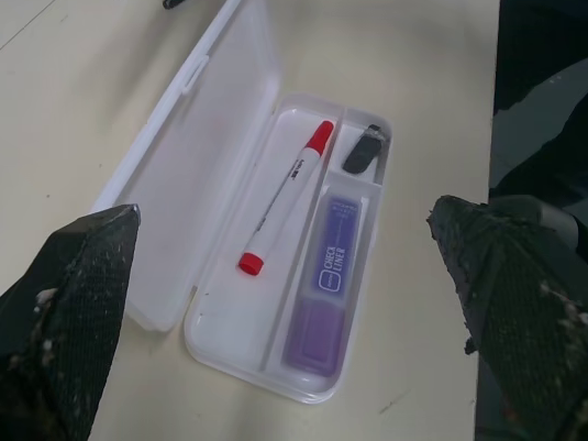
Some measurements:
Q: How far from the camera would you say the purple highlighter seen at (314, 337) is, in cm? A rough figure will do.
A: 22 centimetres.
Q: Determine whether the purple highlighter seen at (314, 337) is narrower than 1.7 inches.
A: Yes.
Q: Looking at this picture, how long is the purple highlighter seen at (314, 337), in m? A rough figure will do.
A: 0.11 metres.
